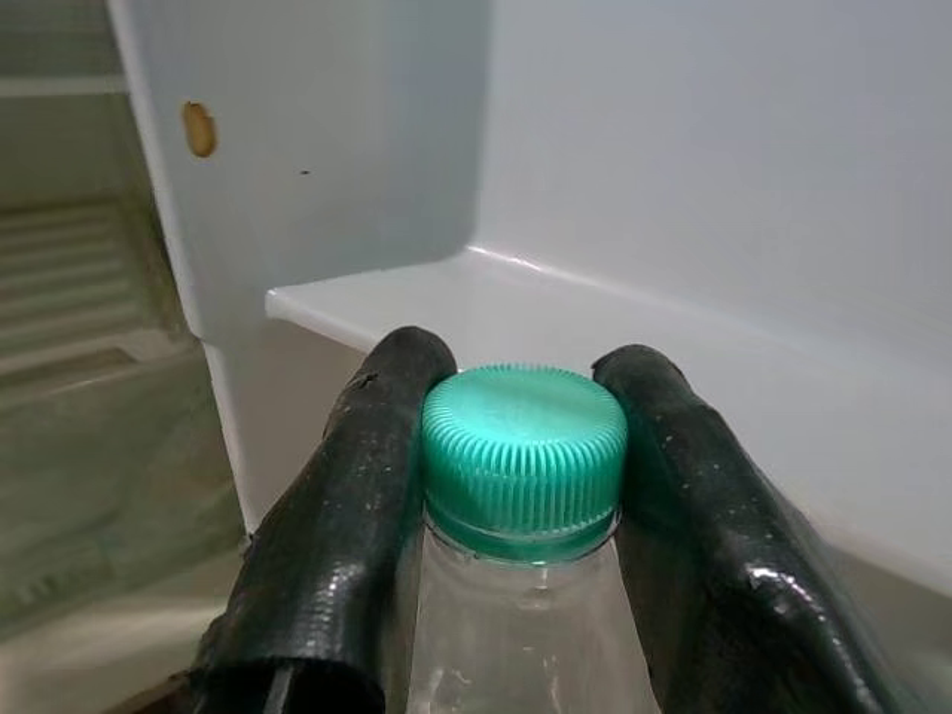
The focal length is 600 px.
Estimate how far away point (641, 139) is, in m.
0.155
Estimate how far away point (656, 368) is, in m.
0.088
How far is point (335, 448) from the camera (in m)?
0.066
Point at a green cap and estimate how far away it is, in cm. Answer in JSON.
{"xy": [524, 442], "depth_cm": 7.1}
